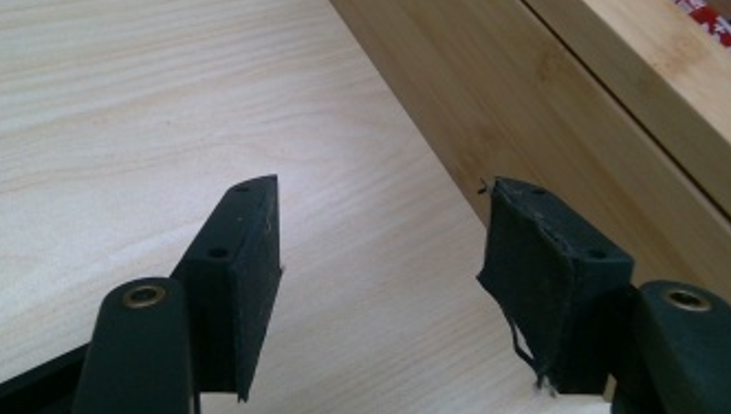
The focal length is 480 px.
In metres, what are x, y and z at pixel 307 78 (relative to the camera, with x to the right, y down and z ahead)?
(-0.025, -0.055, 0.200)

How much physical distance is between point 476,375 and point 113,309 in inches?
4.69

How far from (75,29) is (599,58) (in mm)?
196

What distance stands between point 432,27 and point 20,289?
0.157 meters

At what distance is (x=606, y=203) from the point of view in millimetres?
128

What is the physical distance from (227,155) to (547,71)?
0.365 feet

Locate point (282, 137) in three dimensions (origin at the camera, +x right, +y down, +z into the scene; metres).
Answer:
(-0.032, -0.027, 0.183)

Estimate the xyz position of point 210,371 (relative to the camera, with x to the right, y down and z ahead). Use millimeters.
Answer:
(-25, 26, 75)

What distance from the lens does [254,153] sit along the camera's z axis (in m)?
0.178

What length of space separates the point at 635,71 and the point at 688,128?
0.055 ft

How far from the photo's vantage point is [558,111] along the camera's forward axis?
0.429 ft

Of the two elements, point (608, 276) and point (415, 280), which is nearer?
point (608, 276)

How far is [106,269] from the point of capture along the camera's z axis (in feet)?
0.485

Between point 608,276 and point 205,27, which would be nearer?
point 608,276

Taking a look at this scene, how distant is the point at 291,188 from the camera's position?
0.174 metres

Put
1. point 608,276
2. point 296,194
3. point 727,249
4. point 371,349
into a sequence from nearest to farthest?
point 608,276, point 727,249, point 371,349, point 296,194

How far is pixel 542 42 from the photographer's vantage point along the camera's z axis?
0.416 feet

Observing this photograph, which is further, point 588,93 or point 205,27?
point 205,27

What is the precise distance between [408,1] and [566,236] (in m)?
0.123

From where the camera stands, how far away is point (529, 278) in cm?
8.5

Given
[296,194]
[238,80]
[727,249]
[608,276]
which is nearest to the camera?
[608,276]

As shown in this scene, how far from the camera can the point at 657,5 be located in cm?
11.6

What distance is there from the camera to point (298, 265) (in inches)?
6.30
